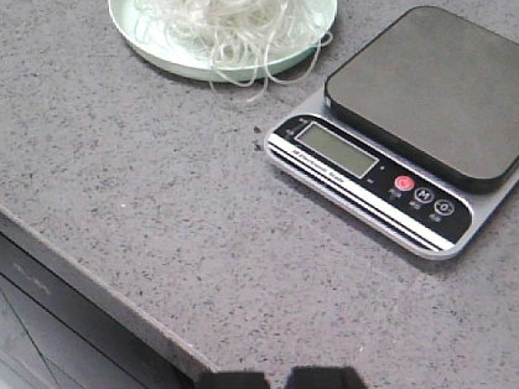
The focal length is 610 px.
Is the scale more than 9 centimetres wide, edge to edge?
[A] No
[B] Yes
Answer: [B] Yes
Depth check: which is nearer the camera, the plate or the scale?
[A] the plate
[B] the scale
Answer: [B] the scale
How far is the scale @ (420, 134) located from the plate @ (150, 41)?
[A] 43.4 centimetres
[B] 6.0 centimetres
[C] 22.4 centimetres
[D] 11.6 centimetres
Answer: [C] 22.4 centimetres
